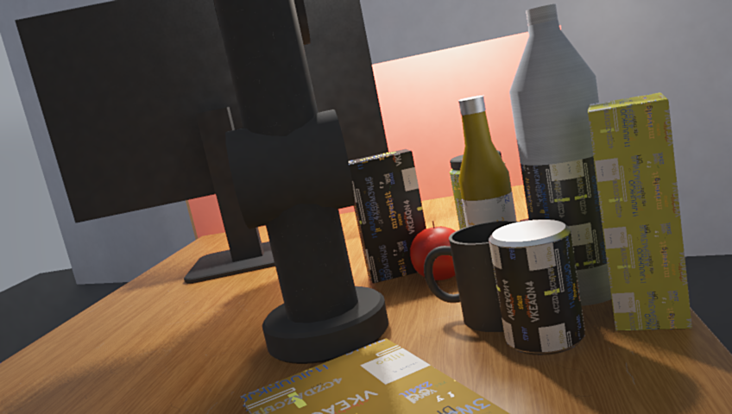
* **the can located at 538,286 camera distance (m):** 0.54
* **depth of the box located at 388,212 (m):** 0.85
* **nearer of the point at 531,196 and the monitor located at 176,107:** point at 531,196
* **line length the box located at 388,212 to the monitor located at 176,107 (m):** 0.47
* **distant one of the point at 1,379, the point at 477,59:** point at 477,59
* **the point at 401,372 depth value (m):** 0.56
